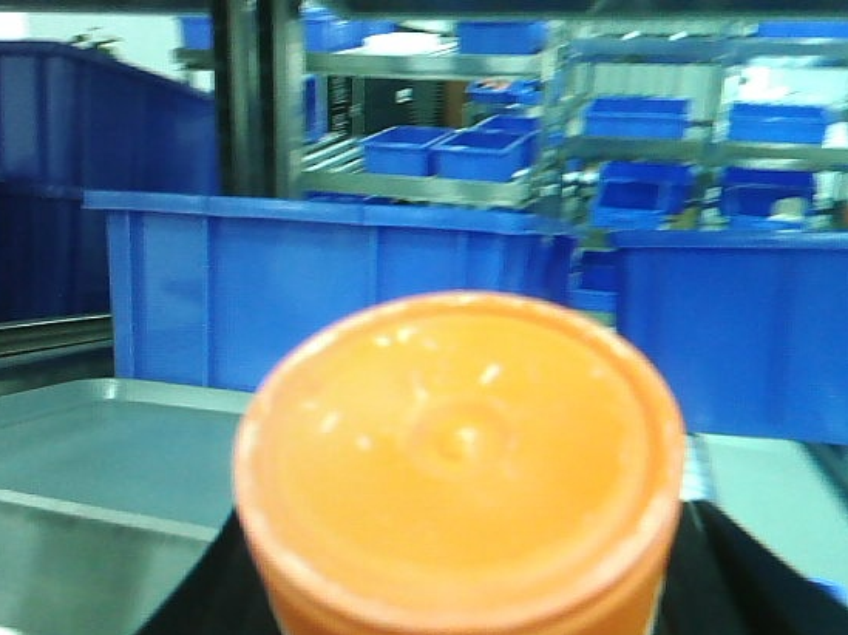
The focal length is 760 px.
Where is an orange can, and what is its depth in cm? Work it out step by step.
Pixel: (459, 465)
Opposite edges: (240, 516), (680, 516)
Apparent size = 680 - 240 = 440 px
Real size ~ 4.4 cm
Distance = focal length * real size / apparent size = 760 * 4.4 / 440 = 7.6 cm
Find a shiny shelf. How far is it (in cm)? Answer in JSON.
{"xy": [76, 465], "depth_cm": 44.7}
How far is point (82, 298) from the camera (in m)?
0.856
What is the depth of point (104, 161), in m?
0.920
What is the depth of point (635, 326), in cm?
61.9
